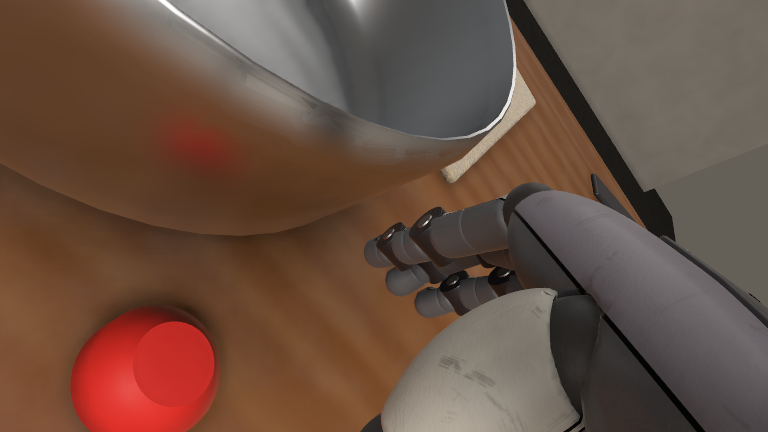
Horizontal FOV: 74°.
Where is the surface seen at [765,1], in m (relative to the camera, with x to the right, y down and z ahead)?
(2.921, -1.642, 3.926)

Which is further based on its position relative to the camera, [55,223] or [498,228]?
[55,223]

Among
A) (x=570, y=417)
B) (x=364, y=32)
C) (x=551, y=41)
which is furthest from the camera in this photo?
(x=551, y=41)

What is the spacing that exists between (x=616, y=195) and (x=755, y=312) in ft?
3.106

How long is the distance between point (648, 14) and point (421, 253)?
4.921 m

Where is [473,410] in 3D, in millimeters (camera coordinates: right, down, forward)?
(13, 29, 77)

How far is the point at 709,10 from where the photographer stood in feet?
13.387

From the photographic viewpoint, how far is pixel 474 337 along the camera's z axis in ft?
0.264

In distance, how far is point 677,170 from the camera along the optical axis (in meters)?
4.874

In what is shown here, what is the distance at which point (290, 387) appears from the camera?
0.282 meters

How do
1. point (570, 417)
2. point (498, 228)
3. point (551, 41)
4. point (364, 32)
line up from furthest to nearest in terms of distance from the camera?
point (551, 41) → point (364, 32) → point (498, 228) → point (570, 417)

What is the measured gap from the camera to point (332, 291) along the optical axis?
1.090ft

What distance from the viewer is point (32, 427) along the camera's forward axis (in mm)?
194

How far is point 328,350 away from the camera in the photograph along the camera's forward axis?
0.311 metres

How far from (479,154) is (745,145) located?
509.1 centimetres

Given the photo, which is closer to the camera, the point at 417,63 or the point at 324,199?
the point at 324,199

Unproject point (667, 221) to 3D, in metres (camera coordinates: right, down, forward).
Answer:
(2.985, 0.058, 5.400)

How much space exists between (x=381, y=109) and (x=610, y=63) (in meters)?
4.762

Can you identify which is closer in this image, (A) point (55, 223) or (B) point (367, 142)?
(B) point (367, 142)

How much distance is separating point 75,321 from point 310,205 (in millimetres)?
111

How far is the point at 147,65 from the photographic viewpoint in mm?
145

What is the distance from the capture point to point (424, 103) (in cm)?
38.8

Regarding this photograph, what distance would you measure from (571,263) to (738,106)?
17.502ft
